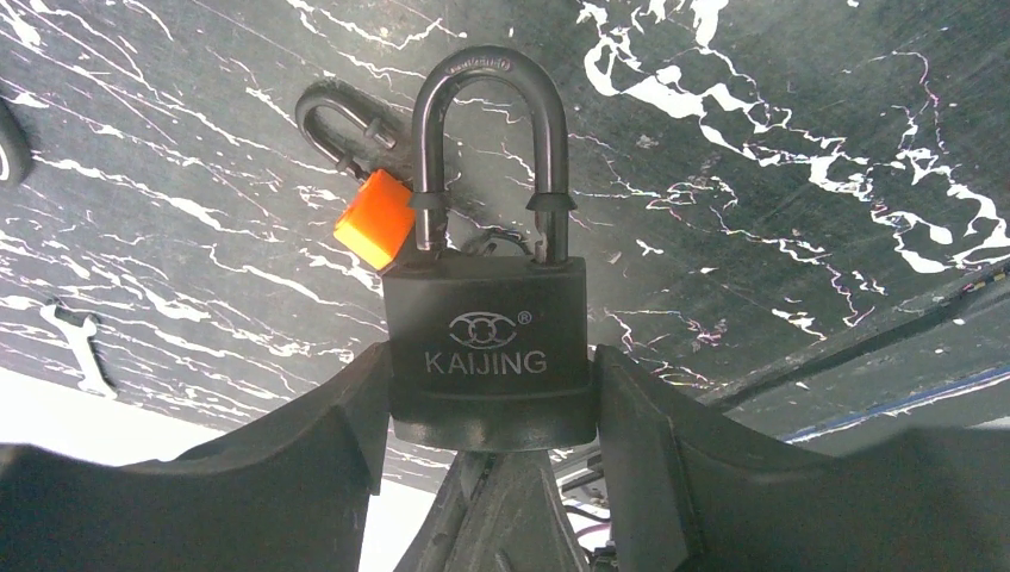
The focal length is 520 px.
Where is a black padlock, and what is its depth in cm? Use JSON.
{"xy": [492, 392], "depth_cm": 13.1}
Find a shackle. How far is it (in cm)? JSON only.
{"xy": [481, 62], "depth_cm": 11.1}
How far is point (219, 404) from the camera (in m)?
0.509
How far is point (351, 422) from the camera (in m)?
0.105
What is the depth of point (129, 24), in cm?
20.1
